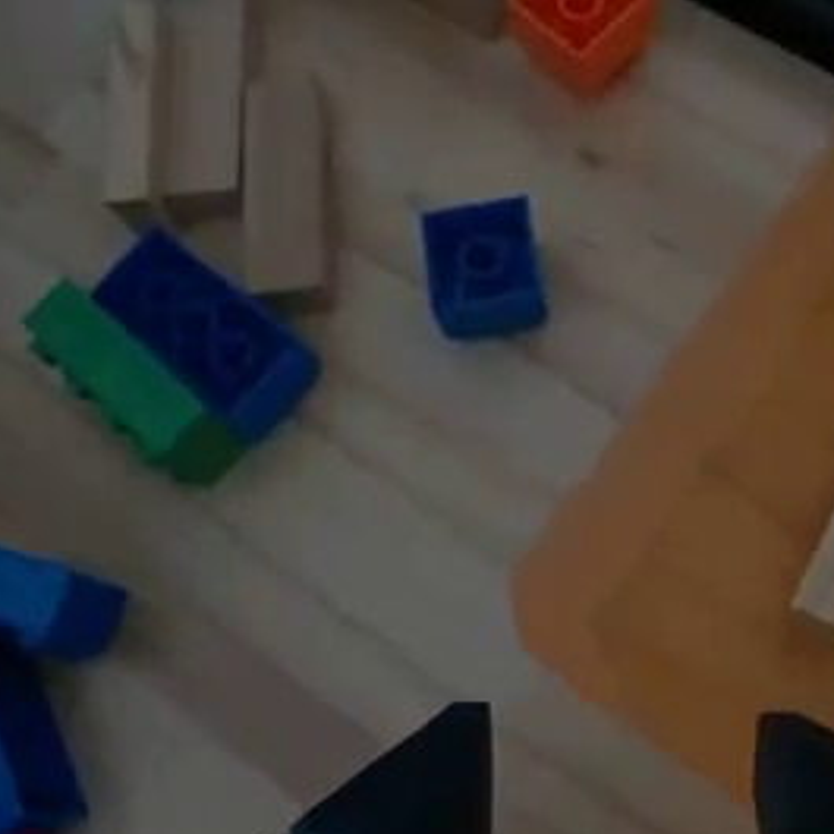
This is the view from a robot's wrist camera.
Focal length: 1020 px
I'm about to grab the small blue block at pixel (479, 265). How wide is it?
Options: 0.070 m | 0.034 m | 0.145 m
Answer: 0.034 m
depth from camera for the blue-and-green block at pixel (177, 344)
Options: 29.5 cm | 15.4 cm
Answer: 29.5 cm
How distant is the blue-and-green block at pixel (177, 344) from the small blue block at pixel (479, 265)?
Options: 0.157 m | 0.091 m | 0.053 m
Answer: 0.091 m
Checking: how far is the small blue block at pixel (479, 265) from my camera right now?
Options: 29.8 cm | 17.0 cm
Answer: 29.8 cm
